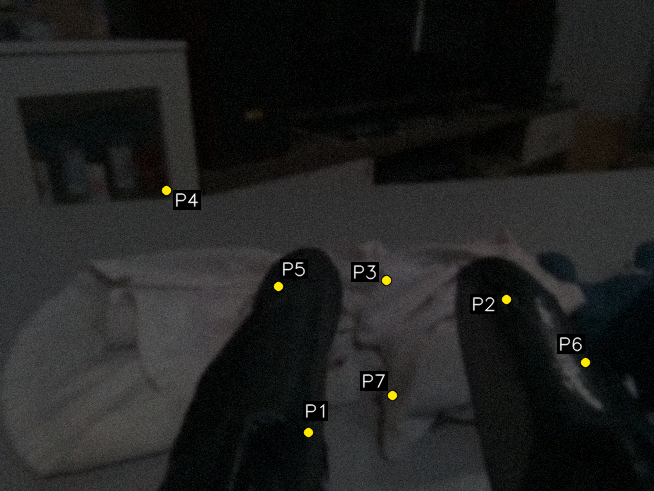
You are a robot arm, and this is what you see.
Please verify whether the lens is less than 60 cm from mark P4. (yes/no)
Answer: No
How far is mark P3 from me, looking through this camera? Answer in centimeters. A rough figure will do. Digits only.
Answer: 28
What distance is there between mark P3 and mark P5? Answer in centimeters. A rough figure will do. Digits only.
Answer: 20
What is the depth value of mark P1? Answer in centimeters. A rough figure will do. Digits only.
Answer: 7
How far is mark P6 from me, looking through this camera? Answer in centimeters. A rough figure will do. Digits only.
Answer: 6
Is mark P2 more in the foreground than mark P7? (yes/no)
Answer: Yes
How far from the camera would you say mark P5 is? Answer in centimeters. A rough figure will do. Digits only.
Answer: 8
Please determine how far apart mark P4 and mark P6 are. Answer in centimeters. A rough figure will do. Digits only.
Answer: 103
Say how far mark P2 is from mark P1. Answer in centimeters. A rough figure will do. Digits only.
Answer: 3
